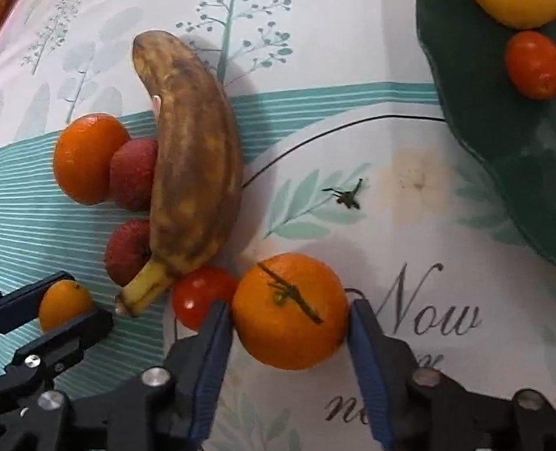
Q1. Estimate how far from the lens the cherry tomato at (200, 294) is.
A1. Depth: 13.0 cm.

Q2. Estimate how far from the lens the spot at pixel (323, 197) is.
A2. Depth: 14.6 cm.

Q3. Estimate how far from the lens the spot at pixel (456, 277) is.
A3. Depth: 12.2 cm.

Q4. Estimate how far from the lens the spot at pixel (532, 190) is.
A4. Depth: 9.7 cm.

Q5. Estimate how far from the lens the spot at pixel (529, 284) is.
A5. Depth: 11.1 cm.

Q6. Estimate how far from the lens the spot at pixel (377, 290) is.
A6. Depth: 13.1 cm.

